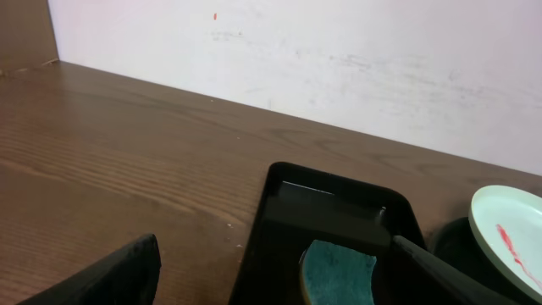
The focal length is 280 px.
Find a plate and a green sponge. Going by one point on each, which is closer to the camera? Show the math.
Plate: at (505, 214), depth: about 39.1 cm
Green sponge: at (337, 268), depth: about 25.7 cm
Depths: 25.7 < 39.1
Answer: green sponge
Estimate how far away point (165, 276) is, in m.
0.251
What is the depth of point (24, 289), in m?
0.217
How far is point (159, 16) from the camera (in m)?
0.522
